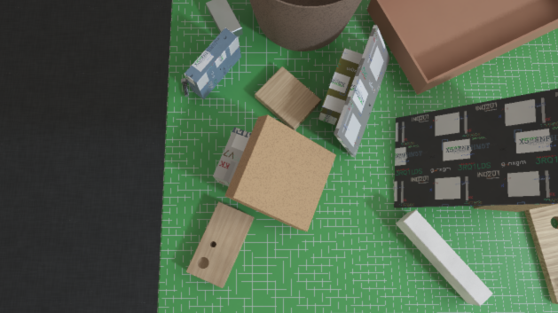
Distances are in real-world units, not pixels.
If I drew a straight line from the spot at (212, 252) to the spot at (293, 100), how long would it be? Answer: 22.4 centimetres
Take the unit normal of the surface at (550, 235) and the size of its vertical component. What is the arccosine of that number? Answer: 0°
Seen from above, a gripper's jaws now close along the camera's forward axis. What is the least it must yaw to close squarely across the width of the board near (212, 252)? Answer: 67°
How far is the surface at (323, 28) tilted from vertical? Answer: 7°
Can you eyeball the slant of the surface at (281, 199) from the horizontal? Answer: 31°
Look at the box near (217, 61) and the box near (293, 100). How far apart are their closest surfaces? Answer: 5.3 centimetres
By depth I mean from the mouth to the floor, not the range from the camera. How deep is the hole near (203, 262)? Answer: 0.8 centimetres
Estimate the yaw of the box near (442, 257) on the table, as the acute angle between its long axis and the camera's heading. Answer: 43°
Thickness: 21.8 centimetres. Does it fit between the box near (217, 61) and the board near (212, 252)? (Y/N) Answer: N
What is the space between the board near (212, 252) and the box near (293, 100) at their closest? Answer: 12.8 centimetres
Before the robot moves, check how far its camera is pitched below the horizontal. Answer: 76°
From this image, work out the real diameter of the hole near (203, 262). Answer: 1.4 centimetres
